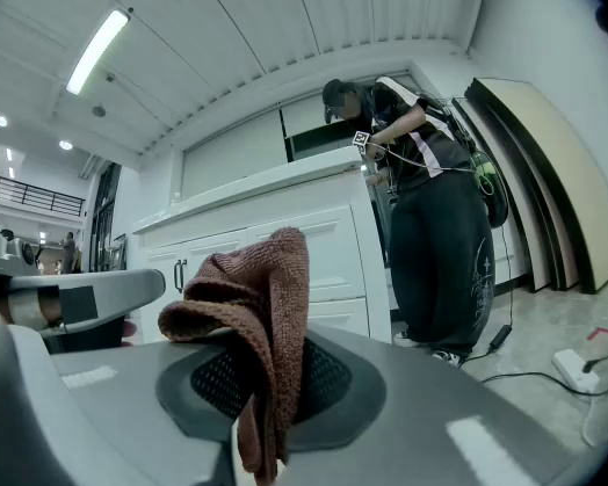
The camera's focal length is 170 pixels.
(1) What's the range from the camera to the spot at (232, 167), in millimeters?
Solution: ~1996 millimeters
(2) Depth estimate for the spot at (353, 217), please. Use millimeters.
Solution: ~432 millimeters
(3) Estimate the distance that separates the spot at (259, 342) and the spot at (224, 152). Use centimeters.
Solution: ~259.5 centimeters
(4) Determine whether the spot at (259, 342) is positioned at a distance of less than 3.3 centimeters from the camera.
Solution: no
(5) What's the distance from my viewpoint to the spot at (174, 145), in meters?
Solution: ~2.183 meters
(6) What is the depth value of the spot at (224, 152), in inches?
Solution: ~81.4 inches
